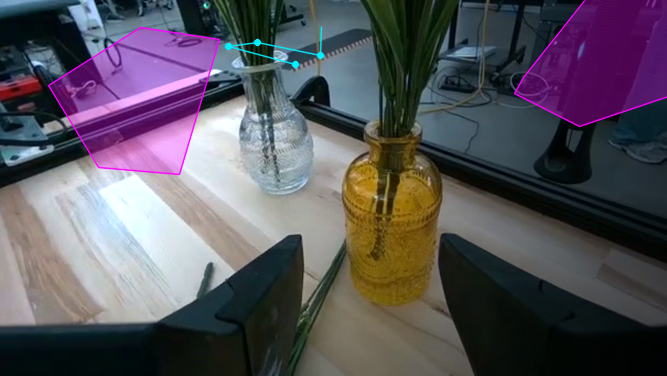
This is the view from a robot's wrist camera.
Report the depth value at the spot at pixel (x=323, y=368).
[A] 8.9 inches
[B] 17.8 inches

A

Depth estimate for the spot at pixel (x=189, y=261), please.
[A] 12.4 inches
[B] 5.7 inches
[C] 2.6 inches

A

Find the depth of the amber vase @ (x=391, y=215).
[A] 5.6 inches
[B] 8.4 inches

B

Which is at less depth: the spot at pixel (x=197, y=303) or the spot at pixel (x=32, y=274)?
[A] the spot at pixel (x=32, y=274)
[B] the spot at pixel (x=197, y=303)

B

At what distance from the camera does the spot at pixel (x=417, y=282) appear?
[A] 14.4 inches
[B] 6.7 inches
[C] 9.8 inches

C

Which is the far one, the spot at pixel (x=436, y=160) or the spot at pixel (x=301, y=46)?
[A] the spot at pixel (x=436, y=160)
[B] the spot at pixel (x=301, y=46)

B

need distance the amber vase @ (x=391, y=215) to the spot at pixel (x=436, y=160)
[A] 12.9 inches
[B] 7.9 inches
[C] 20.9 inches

B

